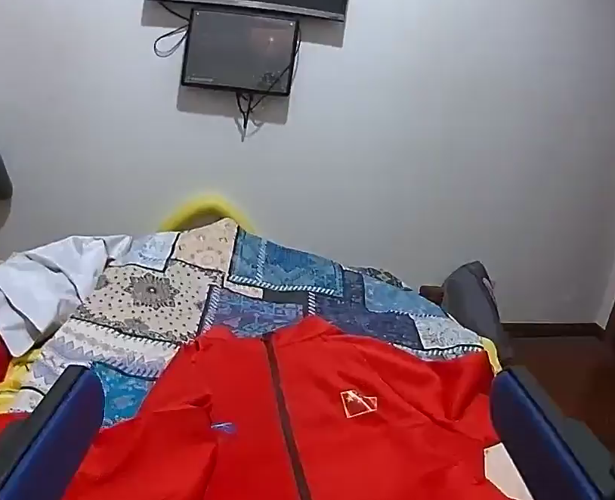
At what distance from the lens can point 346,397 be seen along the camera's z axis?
625 mm

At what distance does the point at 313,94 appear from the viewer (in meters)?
1.714

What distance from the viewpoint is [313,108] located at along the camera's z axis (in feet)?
5.684

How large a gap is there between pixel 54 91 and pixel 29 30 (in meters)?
0.285

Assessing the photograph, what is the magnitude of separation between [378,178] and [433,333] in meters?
1.067

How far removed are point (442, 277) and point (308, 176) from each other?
76.4 cm

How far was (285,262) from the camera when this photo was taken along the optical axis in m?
1.083

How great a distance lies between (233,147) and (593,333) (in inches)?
85.87

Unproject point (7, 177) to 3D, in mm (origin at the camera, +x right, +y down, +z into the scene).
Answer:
(-1209, -286, 1575)

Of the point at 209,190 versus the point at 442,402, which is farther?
the point at 209,190

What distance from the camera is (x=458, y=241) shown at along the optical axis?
1.994 meters

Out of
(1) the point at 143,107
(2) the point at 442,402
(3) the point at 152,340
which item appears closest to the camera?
(2) the point at 442,402

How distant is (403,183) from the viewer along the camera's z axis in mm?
1875

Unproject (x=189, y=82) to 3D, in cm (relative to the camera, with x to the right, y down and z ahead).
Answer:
(-42.7, -60.5, 157.1)

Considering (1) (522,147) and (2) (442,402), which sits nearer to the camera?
(2) (442,402)

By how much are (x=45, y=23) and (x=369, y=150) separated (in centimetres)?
141.0

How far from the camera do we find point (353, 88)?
1.726 metres

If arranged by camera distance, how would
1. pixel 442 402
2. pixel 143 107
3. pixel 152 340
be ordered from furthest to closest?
1. pixel 143 107
2. pixel 152 340
3. pixel 442 402

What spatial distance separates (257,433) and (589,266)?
2.245m

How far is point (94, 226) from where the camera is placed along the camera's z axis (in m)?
1.748

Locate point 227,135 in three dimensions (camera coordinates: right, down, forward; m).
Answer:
(-0.303, -0.438, 1.719)

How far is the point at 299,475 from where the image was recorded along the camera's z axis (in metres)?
0.497

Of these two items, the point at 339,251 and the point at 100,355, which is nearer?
the point at 100,355
